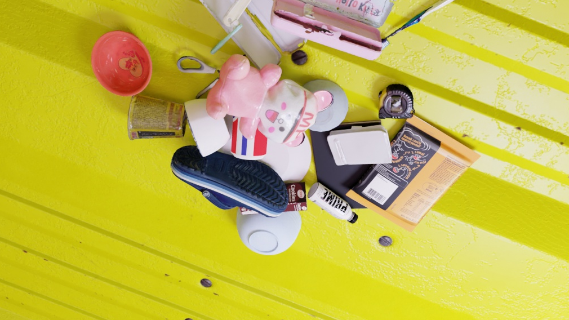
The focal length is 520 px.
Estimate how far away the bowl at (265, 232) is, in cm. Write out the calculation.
Edges: (236, 227), (301, 227)
True size parallel to the image plane ≈ 14.3 cm
Size in pixels = 301 − 236 = 65 px
Depth = focal length × true size ÷ size in pixels = 520 × 14.3 ÷ 65 = 114.4 cm
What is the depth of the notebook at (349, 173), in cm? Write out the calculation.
Edges: (352, 122), (353, 208)
True size parallel to the image plane ≈ 18.0 cm
Size in pixels = √((353 − 352)² + (208 − 122)²) = 86 px
Depth = focal length × true size ÷ size in pixels = 520 × 18.0 ÷ 86 = 108.8 cm
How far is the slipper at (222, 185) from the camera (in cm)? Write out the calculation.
Edges: (170, 167), (288, 196)
True size parallel to the image plane ≈ 24.9 cm
Size in pixels = √((288 − 170)² + (196 − 167)²) = 122 px
Depth = focal length × true size ÷ size in pixels = 520 × 24.9 ÷ 122 = 106.1 cm
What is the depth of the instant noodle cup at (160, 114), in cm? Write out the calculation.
Edges: (127, 119), (186, 119)
True size parallel to the image plane ≈ 12.0 cm
Size in pixels = 186 − 127 = 59 px
Depth = focal length × true size ÷ size in pixels = 520 × 12.0 ÷ 59 = 105.8 cm
